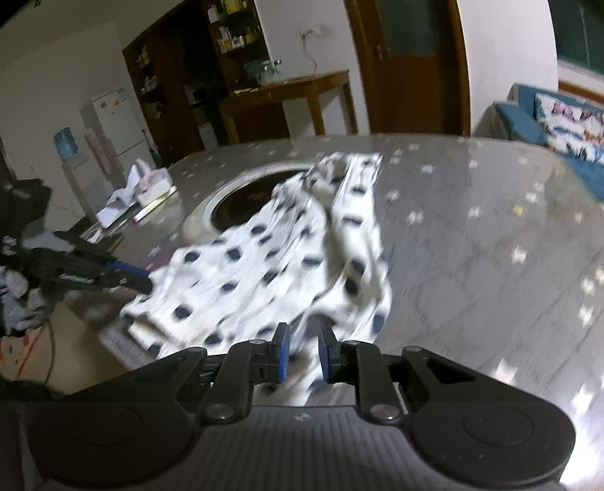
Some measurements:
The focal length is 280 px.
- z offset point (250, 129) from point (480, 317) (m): 2.53
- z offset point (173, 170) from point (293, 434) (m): 0.79
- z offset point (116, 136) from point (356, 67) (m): 0.70
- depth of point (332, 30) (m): 1.69
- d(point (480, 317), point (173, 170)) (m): 0.94
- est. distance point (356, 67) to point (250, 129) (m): 1.35
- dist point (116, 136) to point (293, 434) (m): 3.65
